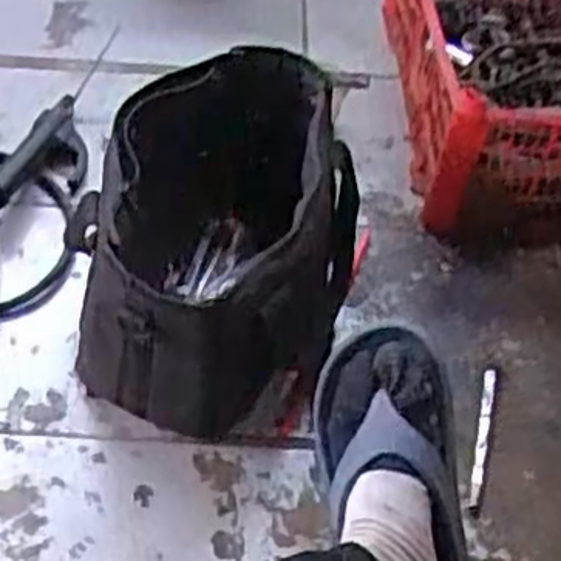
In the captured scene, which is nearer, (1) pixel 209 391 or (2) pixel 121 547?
(2) pixel 121 547

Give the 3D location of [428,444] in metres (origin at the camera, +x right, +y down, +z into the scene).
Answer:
(0.100, 0.111, 0.707)

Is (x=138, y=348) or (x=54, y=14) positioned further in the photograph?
(x=54, y=14)

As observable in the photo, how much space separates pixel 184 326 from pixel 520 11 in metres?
0.66

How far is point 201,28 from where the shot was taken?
1.31m

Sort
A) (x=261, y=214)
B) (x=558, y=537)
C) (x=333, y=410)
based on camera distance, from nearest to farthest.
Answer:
(x=333, y=410), (x=558, y=537), (x=261, y=214)

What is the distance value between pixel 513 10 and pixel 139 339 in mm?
670

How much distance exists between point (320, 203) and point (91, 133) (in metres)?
0.40

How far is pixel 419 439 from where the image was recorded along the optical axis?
27.82 inches

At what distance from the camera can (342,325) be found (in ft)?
3.22

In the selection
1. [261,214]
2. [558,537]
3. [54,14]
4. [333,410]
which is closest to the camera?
[333,410]

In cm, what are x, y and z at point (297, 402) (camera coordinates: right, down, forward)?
(1.4, 10.5, 89.2)

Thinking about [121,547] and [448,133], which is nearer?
[121,547]

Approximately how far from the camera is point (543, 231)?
1.03 m

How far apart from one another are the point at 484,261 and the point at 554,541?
296mm

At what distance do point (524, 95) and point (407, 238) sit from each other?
226 mm

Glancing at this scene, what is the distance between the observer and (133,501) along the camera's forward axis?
2.688 ft

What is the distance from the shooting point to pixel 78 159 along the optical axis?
1122 millimetres

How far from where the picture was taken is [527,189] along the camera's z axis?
1023 millimetres

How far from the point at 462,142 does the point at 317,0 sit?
368 mm

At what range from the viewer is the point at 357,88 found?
3.544ft

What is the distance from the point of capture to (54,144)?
1.10m

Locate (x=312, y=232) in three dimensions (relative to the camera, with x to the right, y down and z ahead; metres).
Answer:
(0.026, -0.039, 0.868)
